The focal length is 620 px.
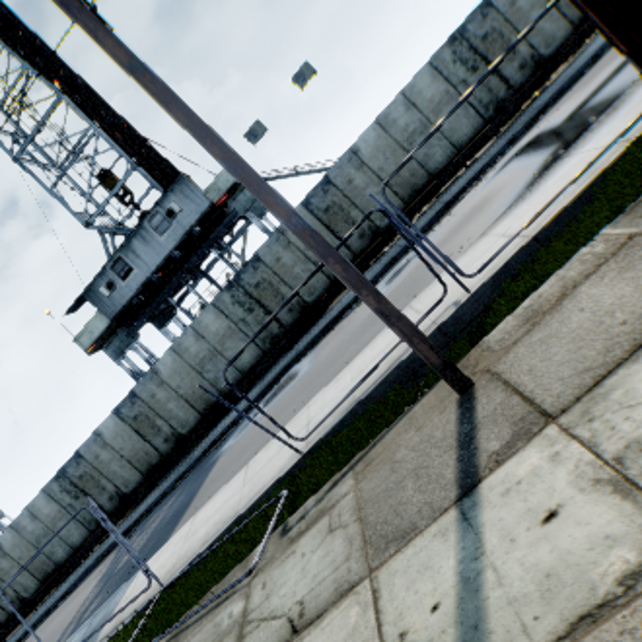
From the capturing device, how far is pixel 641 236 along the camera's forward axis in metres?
7.03

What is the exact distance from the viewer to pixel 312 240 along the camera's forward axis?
6961 millimetres

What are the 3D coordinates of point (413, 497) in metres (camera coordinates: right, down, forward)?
(0.89, 1.75, 6.14)

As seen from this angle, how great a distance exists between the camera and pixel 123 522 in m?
24.0

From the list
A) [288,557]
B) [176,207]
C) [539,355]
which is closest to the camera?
[539,355]

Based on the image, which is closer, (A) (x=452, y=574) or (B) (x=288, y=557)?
(A) (x=452, y=574)

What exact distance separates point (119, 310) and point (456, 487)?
78.6 feet

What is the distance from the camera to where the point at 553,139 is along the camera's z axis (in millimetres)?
15959

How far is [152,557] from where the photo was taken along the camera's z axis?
13799 millimetres

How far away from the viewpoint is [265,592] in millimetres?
7024

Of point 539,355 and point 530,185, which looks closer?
point 539,355

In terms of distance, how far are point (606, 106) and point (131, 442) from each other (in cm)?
1925

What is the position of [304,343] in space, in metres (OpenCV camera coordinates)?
(-0.65, 0.85, 21.75)

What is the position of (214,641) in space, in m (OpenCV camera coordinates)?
(-1.27, 3.87, 7.01)

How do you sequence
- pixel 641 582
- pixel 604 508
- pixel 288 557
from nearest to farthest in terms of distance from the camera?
pixel 641 582
pixel 604 508
pixel 288 557

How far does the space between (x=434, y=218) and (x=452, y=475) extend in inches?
609

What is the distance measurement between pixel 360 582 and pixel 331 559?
0.90 metres

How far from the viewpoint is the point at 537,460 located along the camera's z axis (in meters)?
5.05

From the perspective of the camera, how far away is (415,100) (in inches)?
904

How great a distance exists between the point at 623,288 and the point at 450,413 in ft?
6.69

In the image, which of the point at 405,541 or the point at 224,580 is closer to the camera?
the point at 405,541

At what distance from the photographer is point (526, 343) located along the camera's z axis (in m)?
7.07

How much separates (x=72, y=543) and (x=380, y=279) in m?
17.2
